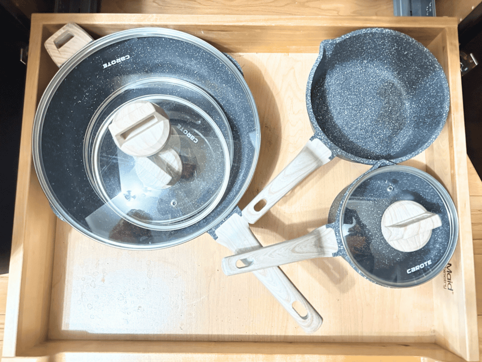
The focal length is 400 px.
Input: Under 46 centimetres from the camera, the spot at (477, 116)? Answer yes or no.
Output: No
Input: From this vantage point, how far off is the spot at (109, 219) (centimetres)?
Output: 52.7 centimetres
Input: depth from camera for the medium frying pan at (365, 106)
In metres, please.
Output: 0.578 metres
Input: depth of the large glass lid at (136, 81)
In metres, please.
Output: 0.566 metres
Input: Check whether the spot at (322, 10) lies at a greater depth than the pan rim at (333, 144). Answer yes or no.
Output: Yes
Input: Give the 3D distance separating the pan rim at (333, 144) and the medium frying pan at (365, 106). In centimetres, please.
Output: 11.2 centimetres
